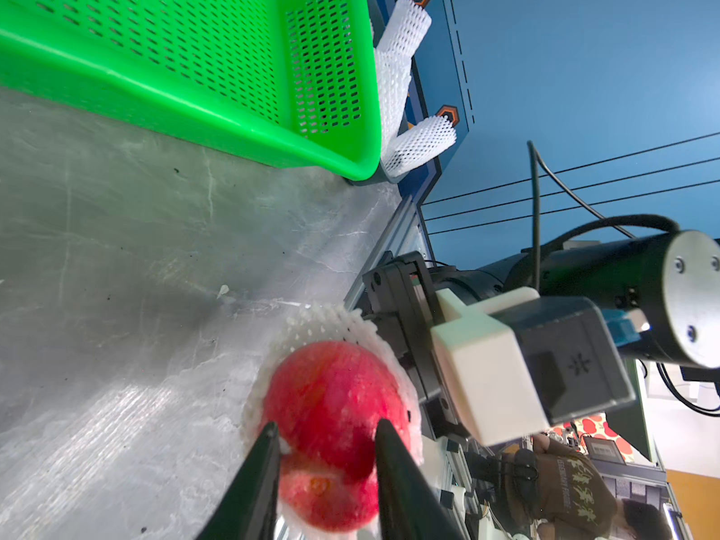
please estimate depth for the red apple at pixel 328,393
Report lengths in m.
0.092 metres from the camera.
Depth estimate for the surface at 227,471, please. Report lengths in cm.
I'd estimate 22.6 centimetres.
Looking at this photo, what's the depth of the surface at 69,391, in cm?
I'd say 14.7 centimetres.
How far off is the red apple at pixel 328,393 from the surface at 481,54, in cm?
Somewhere around 62.2 centimetres.
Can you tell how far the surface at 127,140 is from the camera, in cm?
Close to 18.2 centimetres.
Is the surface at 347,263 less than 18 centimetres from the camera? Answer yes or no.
No.
